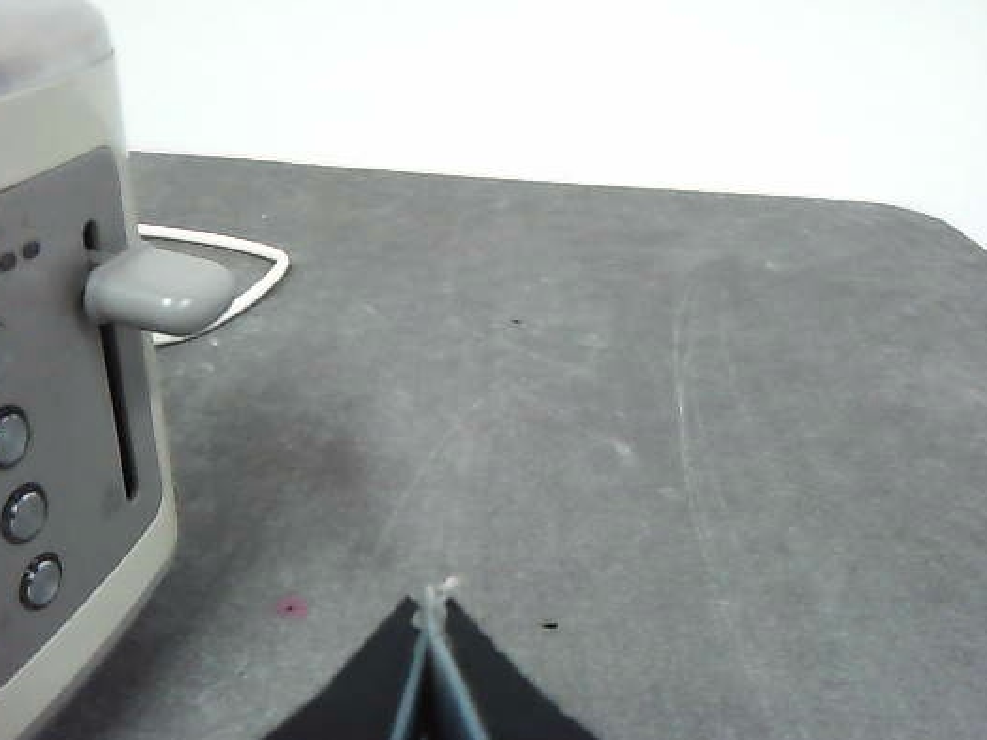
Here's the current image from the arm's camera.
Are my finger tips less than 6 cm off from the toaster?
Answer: No.
